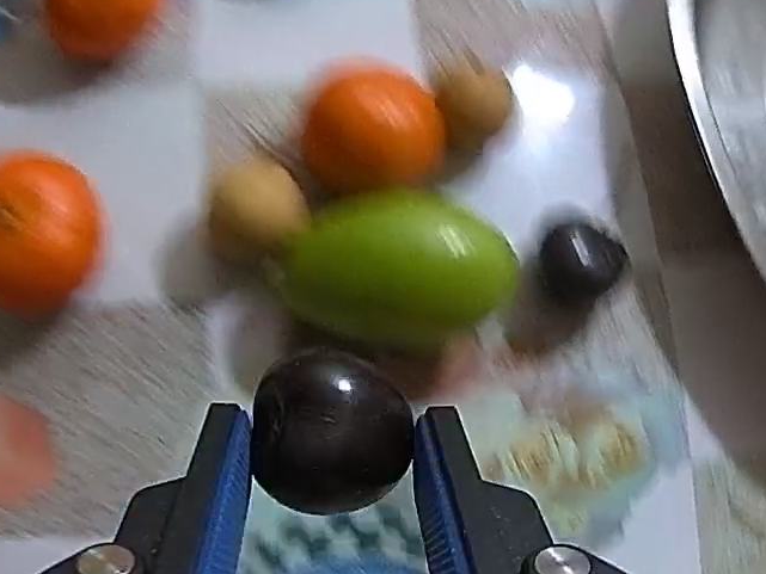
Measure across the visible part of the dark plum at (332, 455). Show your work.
True size ≈ 2.8 cm
Edge pixels: (331, 516), (335, 350)
Size in pixels = √((335 − 331)² + (516 − 350)²) = 166 px
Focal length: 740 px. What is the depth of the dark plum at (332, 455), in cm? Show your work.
Depth = focal length × true size ÷ size in pixels = 740 × 2.8 ÷ 166 = 12.5 cm
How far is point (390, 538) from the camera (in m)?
0.168
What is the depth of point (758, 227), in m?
0.167
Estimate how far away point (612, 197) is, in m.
0.202
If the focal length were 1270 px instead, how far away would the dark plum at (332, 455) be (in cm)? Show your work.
Depth = focal length × true size ÷ size in pixels = 1270 × 2.8 ÷ 166 = 21.4 cm
